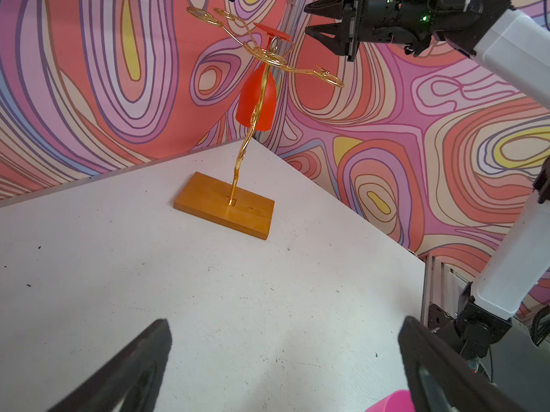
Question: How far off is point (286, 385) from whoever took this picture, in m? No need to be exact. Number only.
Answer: 0.34

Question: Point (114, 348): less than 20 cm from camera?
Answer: No

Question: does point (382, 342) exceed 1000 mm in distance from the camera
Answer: No

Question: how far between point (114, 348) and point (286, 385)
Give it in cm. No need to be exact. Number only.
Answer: 24

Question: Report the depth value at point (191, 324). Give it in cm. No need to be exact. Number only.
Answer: 36

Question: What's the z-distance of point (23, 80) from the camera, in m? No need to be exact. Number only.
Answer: 0.36

